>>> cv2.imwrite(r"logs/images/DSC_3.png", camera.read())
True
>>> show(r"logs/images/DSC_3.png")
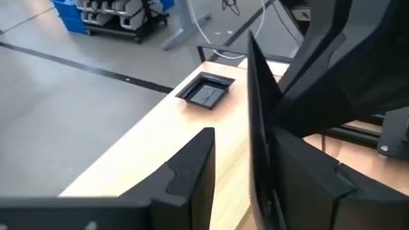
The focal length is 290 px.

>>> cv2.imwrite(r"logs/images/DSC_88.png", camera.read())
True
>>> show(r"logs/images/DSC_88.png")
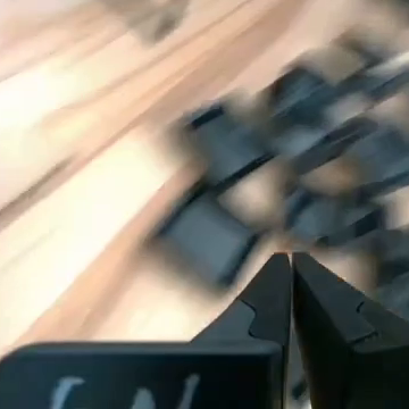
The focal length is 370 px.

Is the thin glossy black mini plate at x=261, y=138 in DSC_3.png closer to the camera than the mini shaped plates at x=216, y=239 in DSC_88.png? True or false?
true

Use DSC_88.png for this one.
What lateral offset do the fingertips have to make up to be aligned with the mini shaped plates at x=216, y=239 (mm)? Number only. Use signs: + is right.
-39

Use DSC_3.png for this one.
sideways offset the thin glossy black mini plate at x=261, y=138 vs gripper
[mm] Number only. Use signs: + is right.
7

